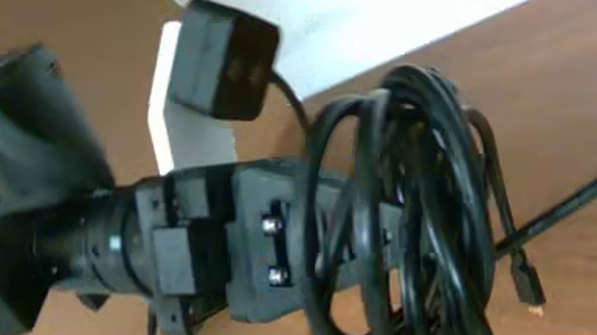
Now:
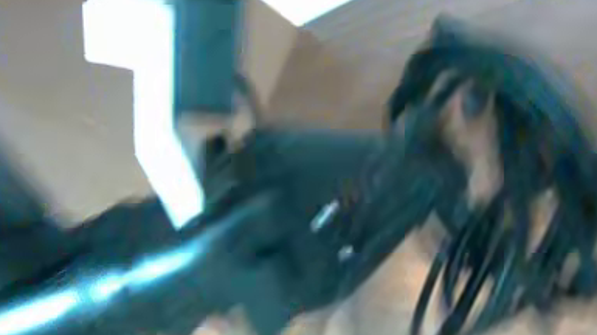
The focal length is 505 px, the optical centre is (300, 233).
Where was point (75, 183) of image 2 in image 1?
hidden
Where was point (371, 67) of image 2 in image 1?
hidden
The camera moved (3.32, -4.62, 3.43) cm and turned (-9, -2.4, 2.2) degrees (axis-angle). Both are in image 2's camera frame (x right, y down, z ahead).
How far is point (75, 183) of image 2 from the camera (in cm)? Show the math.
Match in image 1: hidden, so can't triangulate
Depth by eye ≈ 89.0 cm
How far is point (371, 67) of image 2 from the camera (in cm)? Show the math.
Match in image 1: hidden, so can't triangulate
Depth by eye ≈ 77.3 cm
